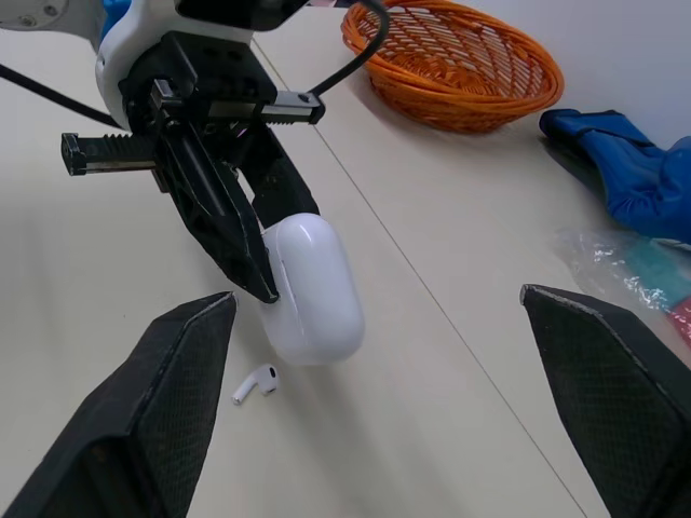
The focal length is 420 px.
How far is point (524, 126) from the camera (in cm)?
55.4
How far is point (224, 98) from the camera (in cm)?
15.2
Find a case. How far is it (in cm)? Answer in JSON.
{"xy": [314, 285], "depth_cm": 13.3}
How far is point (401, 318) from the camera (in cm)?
31.9
